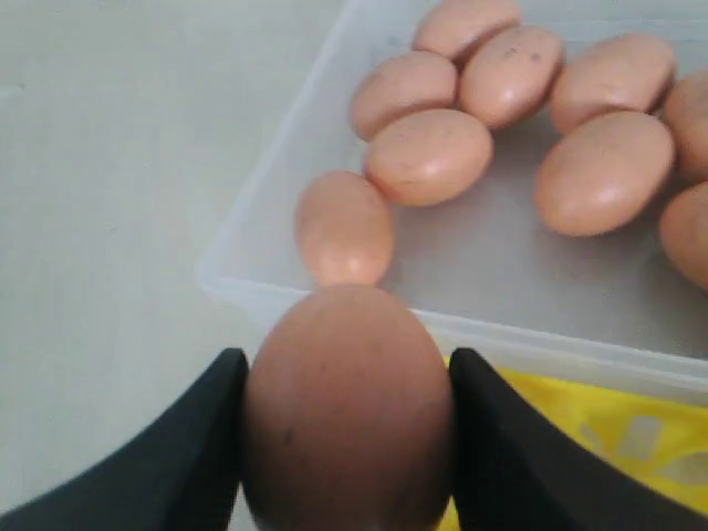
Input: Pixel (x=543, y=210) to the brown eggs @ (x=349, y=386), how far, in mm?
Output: That's roughly 157 mm.
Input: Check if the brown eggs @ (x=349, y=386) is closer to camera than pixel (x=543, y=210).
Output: Yes
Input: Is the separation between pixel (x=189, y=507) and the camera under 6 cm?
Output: No
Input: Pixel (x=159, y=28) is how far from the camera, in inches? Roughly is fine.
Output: It's about 18 in away.
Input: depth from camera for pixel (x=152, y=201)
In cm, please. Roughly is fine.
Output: The depth is 32 cm.
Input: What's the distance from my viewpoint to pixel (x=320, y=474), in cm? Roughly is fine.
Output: Roughly 8 cm.
